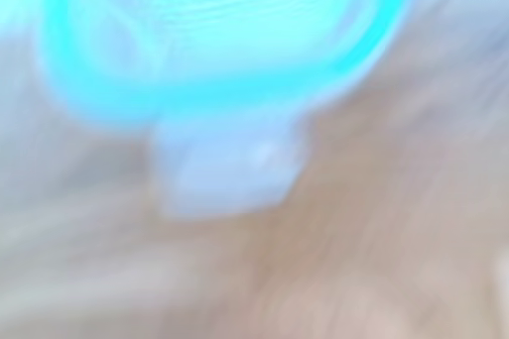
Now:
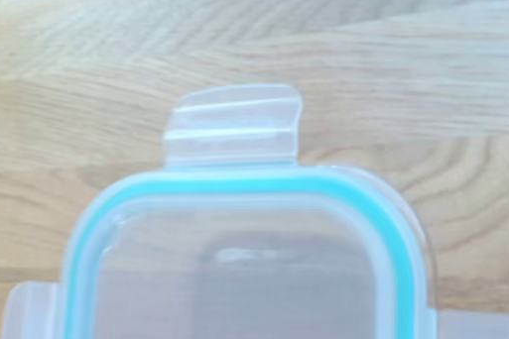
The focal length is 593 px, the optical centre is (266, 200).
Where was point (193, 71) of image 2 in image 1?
out of view
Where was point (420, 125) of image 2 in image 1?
out of view
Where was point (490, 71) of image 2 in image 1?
out of view
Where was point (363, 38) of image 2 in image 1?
out of view
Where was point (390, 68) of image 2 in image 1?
out of view
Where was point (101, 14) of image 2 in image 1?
out of view
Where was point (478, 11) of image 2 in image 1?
out of view
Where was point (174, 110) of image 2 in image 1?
out of view
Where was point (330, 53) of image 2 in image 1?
out of view
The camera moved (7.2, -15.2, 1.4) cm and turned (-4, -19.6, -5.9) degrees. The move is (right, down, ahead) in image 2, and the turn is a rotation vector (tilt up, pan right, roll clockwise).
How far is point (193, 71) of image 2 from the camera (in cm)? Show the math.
Match in image 1: out of view, so can't triangulate
Estimated depth ~ 27.7 cm
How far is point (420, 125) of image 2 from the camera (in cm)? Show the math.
Match in image 1: out of view, so can't triangulate
Estimated depth ~ 22.9 cm
